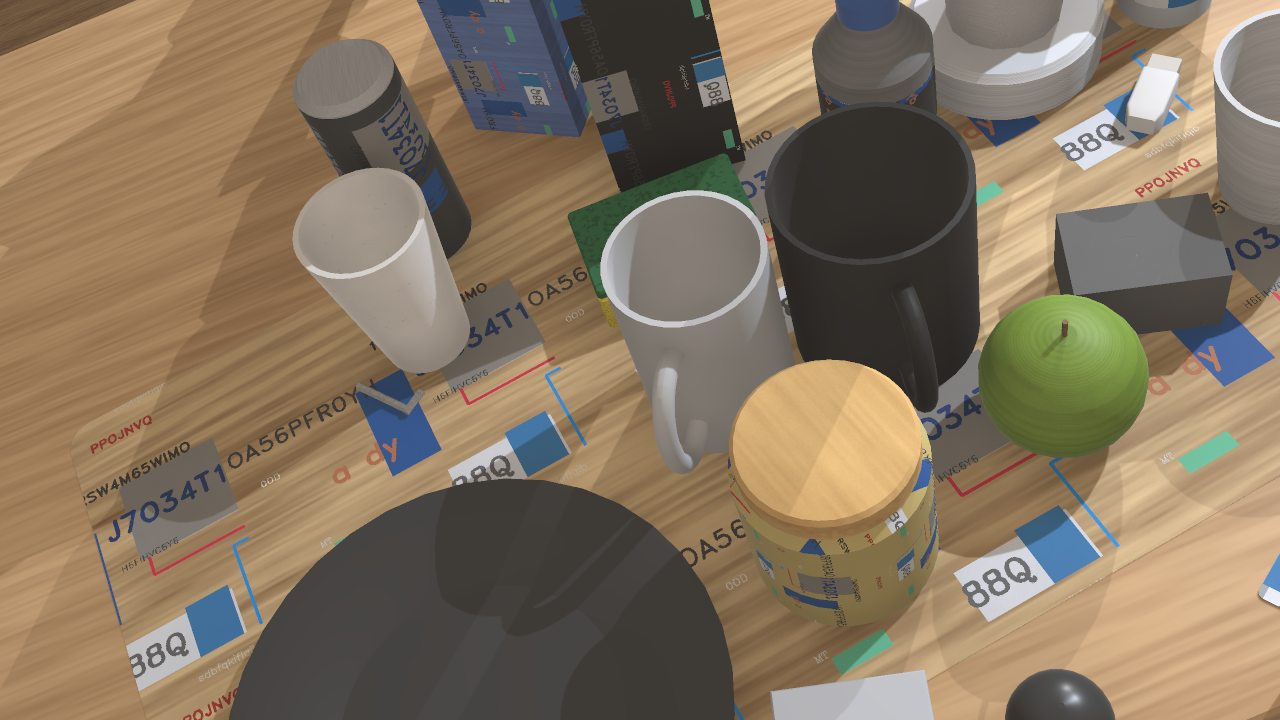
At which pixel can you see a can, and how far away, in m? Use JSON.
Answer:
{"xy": [378, 127], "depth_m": 0.703}

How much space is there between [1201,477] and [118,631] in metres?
0.526

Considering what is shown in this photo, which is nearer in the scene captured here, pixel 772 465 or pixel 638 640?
pixel 772 465

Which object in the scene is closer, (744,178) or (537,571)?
(537,571)

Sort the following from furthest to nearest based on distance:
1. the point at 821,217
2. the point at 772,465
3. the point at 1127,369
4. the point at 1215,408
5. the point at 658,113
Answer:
the point at 658,113 → the point at 821,217 → the point at 1215,408 → the point at 1127,369 → the point at 772,465

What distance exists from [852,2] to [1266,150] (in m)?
0.201

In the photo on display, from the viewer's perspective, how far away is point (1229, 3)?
2.553ft

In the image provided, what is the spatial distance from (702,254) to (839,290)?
84mm

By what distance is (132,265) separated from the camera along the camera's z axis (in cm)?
85.0

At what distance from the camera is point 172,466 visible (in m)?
0.761

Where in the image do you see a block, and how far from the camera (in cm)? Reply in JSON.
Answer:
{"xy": [1147, 261], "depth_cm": 65.4}

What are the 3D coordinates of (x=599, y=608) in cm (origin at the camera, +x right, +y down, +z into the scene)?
(-1.9, 11.5, 65.5)

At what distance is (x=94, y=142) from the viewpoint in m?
0.917

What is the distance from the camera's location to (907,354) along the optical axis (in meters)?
0.655

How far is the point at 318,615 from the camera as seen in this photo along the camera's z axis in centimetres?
67.7

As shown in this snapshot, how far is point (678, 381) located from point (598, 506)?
7.7 cm

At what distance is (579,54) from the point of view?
2.314 feet

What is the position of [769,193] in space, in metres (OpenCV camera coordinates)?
(0.058, -0.074, 0.629)

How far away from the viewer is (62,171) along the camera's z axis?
0.909m
